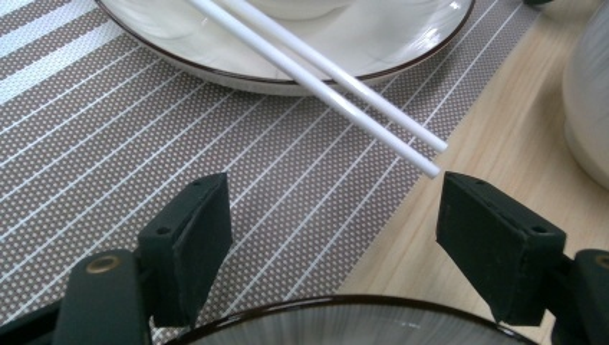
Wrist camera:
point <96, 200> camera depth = 11.8 cm
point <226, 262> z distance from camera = 11.3 cm
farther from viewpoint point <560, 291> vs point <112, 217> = Point <112, 217>
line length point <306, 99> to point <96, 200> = 9.6 cm
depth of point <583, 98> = 11.8 cm
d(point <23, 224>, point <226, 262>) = 7.4 cm
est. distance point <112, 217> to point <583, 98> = 18.4 cm
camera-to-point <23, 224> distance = 11.1 cm
